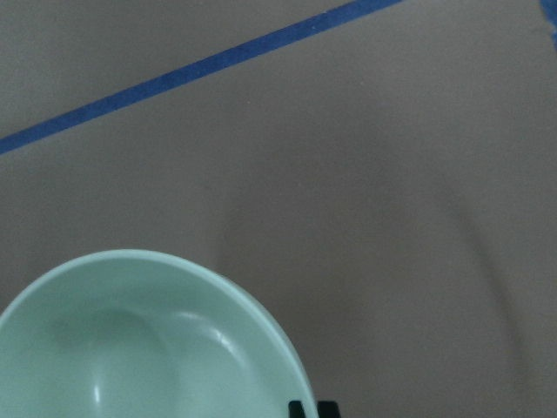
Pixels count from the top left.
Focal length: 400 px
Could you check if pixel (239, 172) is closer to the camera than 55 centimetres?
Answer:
Yes.
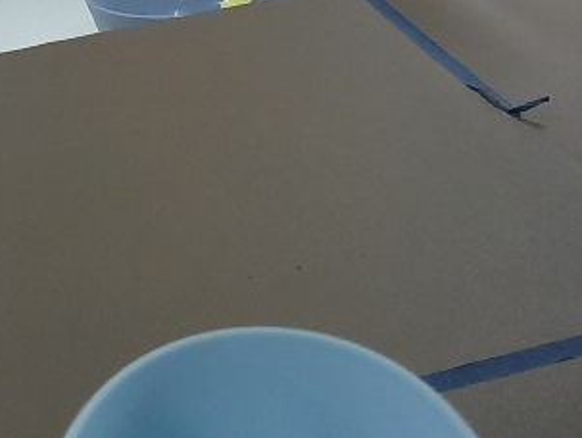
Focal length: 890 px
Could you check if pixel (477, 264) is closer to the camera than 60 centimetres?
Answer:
Yes.
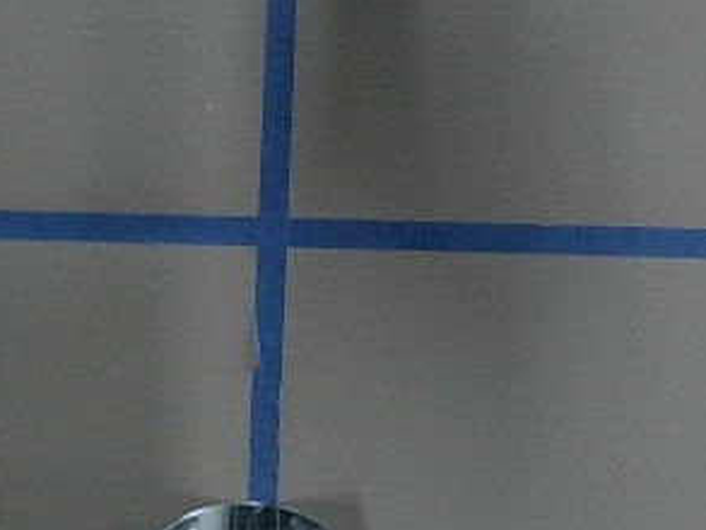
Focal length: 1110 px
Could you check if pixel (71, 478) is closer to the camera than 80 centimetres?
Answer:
Yes.
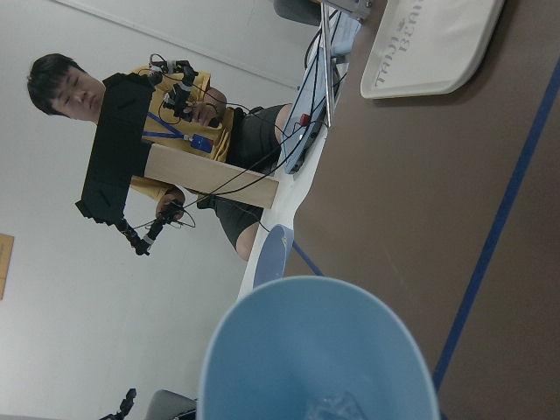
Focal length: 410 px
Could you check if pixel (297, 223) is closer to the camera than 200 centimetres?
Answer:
Yes.
